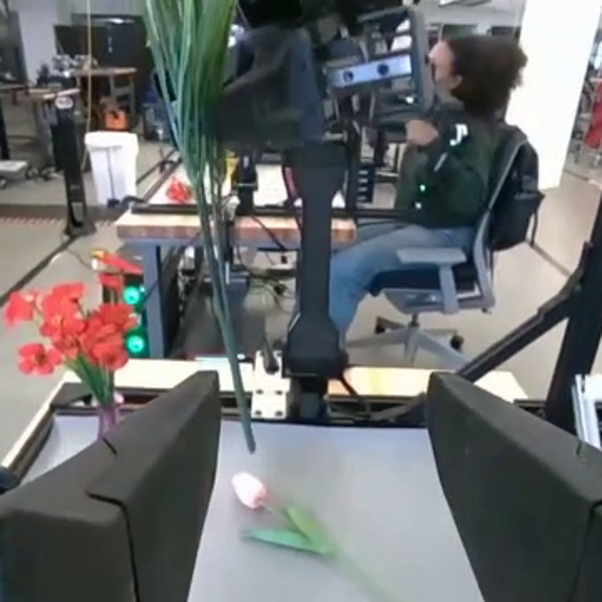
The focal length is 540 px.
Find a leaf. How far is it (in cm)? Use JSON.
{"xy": [298, 515], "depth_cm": 62.2}
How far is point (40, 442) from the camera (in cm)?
73.2
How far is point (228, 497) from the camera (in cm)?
65.4
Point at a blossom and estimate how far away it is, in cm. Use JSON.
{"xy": [249, 487], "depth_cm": 65.6}
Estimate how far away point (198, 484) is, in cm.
8.6
